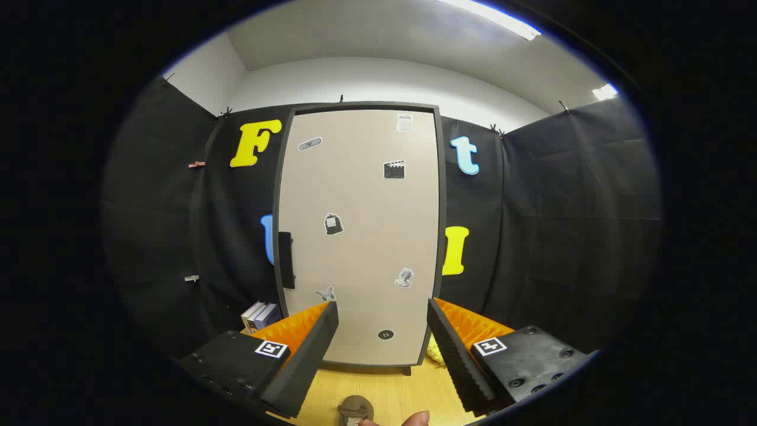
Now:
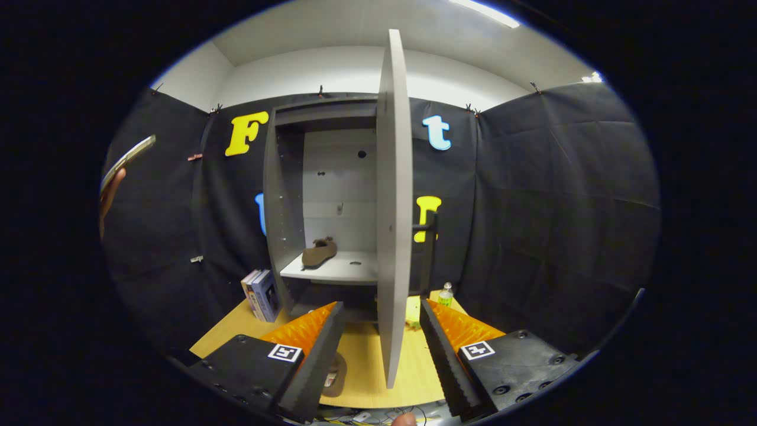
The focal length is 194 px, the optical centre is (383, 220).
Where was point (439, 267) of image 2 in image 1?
[461, 300]
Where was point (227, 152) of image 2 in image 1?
[232, 163]
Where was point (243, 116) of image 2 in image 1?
[253, 123]
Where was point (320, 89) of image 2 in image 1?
[341, 98]
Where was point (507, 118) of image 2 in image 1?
[535, 139]
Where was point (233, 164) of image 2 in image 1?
[238, 176]
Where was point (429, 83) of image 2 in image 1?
[453, 102]
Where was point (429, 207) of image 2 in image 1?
[456, 238]
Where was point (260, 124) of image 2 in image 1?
[272, 133]
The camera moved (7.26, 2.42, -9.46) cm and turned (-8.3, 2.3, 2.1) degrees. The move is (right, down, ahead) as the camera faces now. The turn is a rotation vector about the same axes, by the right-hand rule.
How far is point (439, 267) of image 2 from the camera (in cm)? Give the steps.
In image 1: (461, 300)
Lens distortion: too large to triangulate
Estimated depth ≈ 108.4 cm
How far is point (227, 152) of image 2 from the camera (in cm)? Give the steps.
In image 1: (232, 163)
Lens distortion: too large to triangulate
Estimated depth ≈ 79.7 cm
